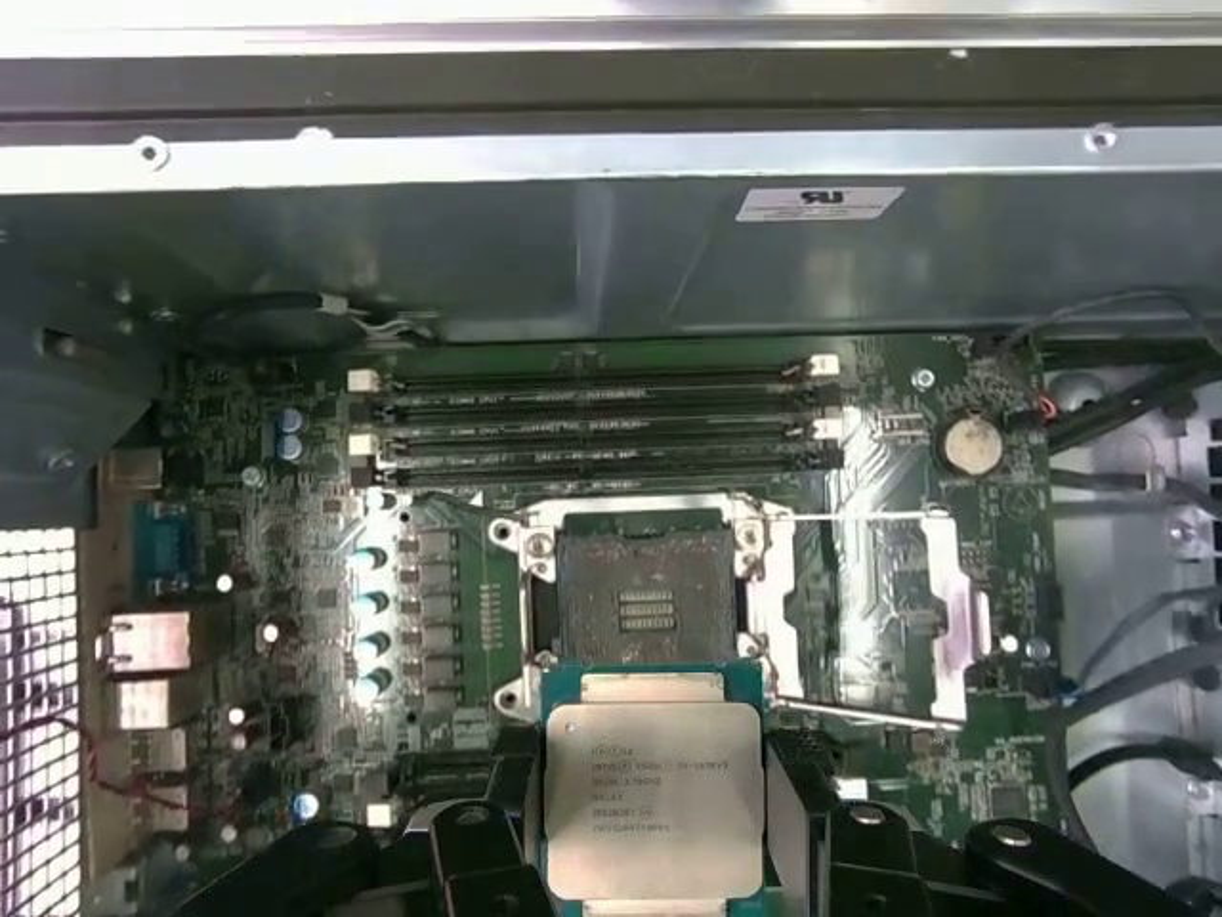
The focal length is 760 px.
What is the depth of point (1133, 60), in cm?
11.0
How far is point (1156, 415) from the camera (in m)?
0.282
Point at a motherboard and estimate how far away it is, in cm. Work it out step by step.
Location: (379, 535)
Edges: (112, 631), (1050, 563)
Size in the image = √((1050 − 112)² + (631 − 563)²) = 940 px
True size ≈ 30.4 cm
Depth = focal length × true size / size in the image = 760 × 30.4 / 940 = 24.6 cm
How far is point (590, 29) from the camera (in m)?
0.107
